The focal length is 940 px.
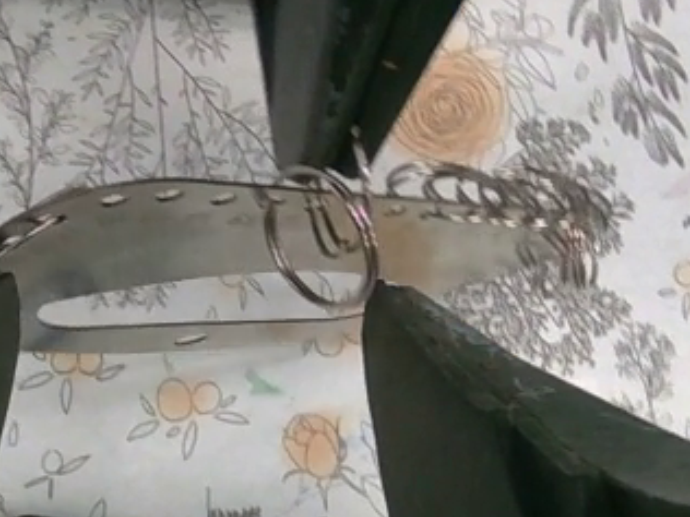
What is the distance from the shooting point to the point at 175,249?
14.8cm

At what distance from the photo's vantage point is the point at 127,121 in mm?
304

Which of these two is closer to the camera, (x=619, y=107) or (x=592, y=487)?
(x=592, y=487)

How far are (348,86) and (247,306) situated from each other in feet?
0.571

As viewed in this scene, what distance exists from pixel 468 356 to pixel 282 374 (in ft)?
0.606

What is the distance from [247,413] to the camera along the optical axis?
0.290 m

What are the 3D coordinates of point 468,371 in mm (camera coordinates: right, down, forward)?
(13, 12, 108)

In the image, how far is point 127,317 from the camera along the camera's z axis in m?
0.292

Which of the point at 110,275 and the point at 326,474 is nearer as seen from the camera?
the point at 110,275

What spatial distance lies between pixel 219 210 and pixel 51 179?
17.1 centimetres

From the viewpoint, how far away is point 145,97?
0.306m

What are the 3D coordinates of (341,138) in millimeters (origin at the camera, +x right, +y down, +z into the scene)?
(-1, -18, 139)

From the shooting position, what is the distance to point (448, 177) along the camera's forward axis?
0.309 meters

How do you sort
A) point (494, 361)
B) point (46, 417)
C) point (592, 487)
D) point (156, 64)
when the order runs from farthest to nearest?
point (156, 64), point (46, 417), point (494, 361), point (592, 487)

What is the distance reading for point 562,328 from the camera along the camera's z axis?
30.3 centimetres

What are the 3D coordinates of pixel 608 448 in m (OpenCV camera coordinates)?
(0.023, 0.017, 0.089)

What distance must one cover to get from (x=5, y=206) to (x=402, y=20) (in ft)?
0.690

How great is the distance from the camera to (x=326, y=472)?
0.947ft

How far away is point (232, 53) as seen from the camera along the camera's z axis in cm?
31.1

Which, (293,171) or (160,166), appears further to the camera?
(160,166)

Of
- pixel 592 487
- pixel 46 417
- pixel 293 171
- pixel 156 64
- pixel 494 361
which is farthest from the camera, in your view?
pixel 156 64

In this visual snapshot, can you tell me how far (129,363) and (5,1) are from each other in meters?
0.134

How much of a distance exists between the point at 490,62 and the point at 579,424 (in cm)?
23.8
